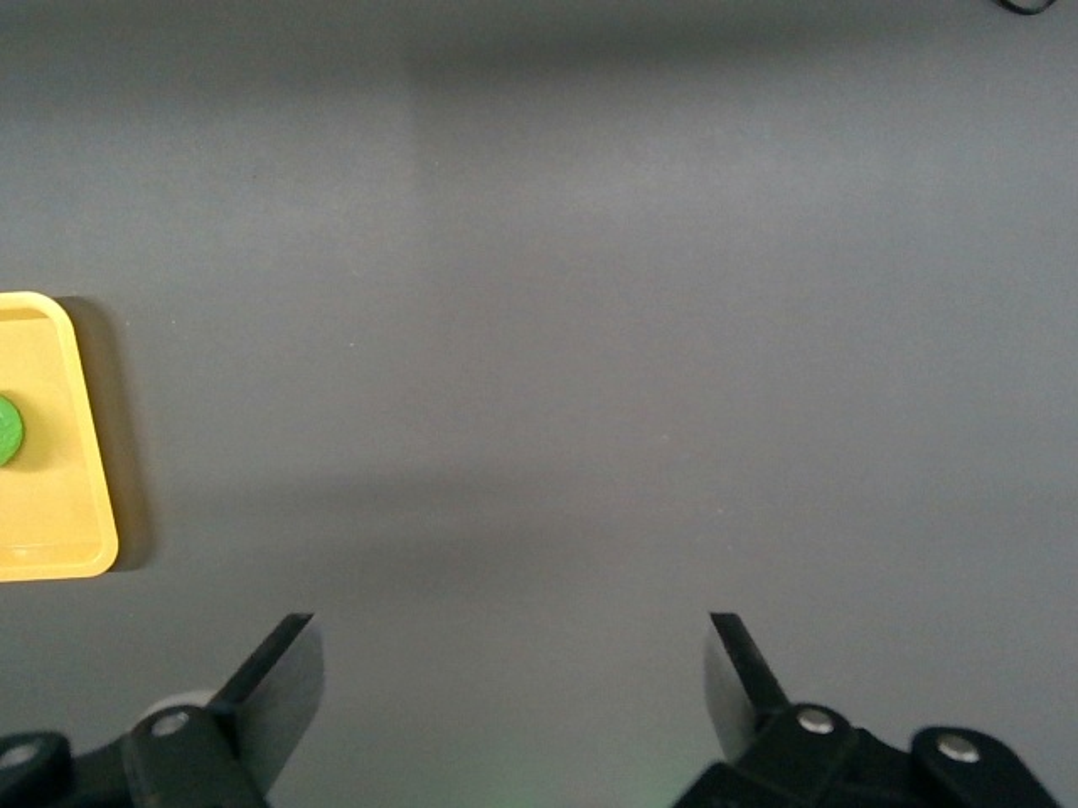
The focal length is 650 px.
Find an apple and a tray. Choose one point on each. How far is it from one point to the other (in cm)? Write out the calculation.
Apple: pixel (9, 433), depth ≈ 59.0 cm
Tray: pixel (69, 489), depth ≈ 61.9 cm
Gap in the image plane ≈ 6.4 cm
Depth gap = 61.9 - 59.0 = 2.9 cm
Distance = √(gap in the image plane² + depth gap²) = √(6.4² + 2.9²) = 7.0 cm
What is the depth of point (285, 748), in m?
0.13
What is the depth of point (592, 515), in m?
0.60
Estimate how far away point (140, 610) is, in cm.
64.3
